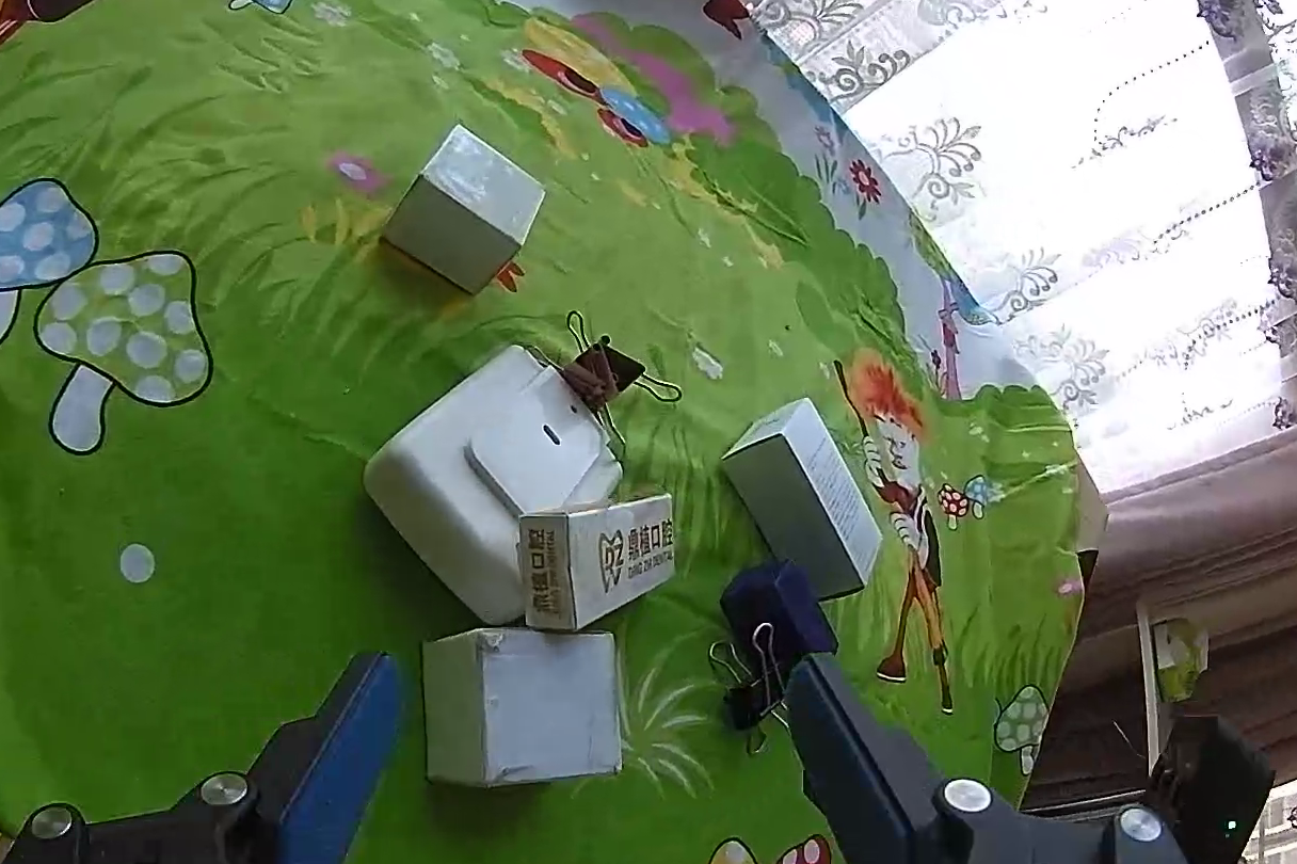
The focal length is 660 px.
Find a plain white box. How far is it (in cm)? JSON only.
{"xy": [521, 707], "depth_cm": 15.7}
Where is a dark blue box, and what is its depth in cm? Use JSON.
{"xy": [778, 601], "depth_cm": 24.9}
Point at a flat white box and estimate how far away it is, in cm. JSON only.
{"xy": [486, 470], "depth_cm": 18.2}
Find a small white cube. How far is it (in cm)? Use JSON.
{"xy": [466, 211], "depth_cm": 20.3}
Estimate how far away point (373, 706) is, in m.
0.099
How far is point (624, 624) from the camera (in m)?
0.230
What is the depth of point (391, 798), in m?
0.160
